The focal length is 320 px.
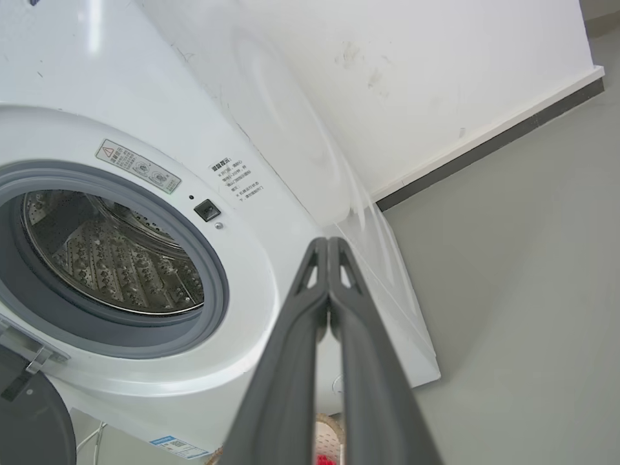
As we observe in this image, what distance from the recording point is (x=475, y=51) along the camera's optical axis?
0.775m

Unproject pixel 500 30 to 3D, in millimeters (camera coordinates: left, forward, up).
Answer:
(-469, 744, 500)

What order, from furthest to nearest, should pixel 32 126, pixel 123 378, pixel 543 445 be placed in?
pixel 123 378
pixel 543 445
pixel 32 126

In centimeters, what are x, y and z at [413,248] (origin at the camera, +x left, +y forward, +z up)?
(-27.3, 83.6, -4.3)

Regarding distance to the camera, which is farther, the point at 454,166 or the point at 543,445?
the point at 454,166

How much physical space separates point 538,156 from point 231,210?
820mm

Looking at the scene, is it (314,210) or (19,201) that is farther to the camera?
(19,201)

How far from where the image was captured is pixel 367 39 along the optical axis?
2.547ft

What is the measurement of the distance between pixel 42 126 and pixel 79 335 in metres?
0.350

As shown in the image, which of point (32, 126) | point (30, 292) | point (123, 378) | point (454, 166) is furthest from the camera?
point (454, 166)

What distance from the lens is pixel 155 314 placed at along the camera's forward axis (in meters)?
0.607

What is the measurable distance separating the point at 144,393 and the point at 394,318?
456mm

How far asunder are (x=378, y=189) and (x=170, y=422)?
2.621 ft

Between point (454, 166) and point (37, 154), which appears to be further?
point (454, 166)

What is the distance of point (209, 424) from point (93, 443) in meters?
0.794

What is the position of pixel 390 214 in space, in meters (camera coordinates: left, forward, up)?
(-0.258, 1.014, 0.059)

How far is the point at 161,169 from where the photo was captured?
34.3 centimetres

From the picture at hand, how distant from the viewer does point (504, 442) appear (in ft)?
1.420

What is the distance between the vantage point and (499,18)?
0.731 m

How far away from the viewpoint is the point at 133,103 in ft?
0.935

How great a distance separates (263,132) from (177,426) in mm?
605

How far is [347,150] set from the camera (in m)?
0.938

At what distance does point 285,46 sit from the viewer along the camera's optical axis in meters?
0.793
